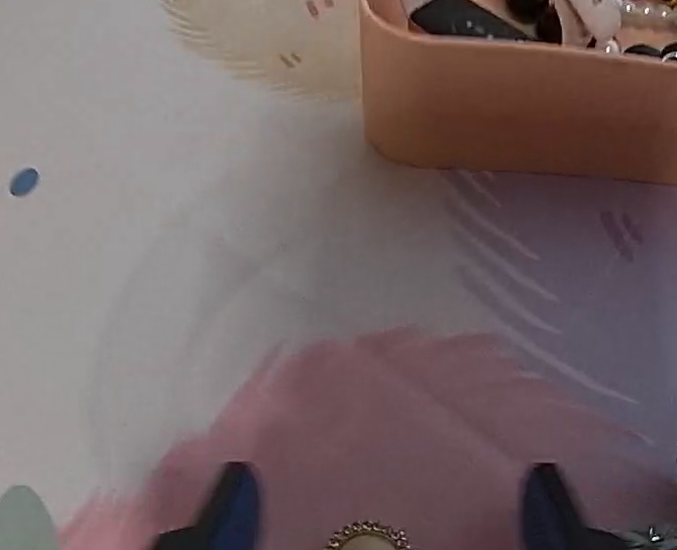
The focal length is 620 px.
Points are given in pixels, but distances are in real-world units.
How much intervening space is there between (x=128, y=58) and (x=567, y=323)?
0.536 feet

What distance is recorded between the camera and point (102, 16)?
20.9cm

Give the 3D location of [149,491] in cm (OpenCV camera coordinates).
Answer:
(-4.4, 4.9, 13.1)

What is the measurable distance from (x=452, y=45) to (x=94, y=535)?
0.136m

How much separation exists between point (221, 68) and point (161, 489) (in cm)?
12.9

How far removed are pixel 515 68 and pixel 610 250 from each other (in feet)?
0.186

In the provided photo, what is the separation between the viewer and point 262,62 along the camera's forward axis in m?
0.191

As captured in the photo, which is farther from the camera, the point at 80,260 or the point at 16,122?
the point at 16,122

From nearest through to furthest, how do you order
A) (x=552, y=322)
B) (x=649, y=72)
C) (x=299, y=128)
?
(x=649, y=72) → (x=552, y=322) → (x=299, y=128)

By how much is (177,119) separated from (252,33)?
43mm

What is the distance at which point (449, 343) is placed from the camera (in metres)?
0.145

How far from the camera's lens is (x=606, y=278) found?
15.1 cm

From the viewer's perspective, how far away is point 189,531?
91mm

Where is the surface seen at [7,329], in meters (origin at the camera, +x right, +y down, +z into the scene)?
(-0.090, 0.013, 0.152)

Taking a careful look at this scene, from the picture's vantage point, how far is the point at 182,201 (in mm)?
167

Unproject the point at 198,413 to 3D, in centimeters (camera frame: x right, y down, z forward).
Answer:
(-3.3, 3.2, 13.9)

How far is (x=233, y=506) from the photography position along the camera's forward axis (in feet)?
0.326

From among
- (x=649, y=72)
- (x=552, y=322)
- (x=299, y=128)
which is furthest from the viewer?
(x=299, y=128)

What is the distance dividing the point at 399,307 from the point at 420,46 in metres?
0.061

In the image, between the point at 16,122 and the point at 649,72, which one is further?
the point at 16,122

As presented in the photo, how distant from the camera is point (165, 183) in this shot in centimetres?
17.0

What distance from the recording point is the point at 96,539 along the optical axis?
0.414 feet
